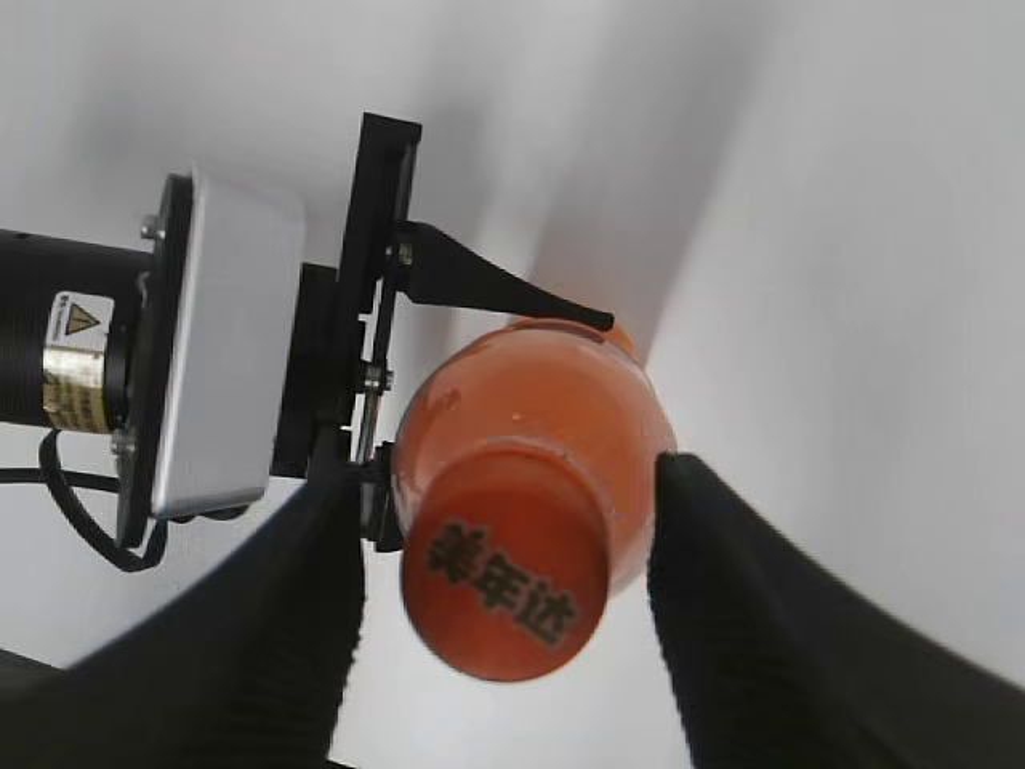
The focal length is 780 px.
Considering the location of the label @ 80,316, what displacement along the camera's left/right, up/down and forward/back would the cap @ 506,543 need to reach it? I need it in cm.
11 cm left, 4 cm up, 10 cm forward
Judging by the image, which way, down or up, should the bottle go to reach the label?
up
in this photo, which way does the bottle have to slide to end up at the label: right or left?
left
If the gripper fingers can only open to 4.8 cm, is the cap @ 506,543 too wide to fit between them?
no
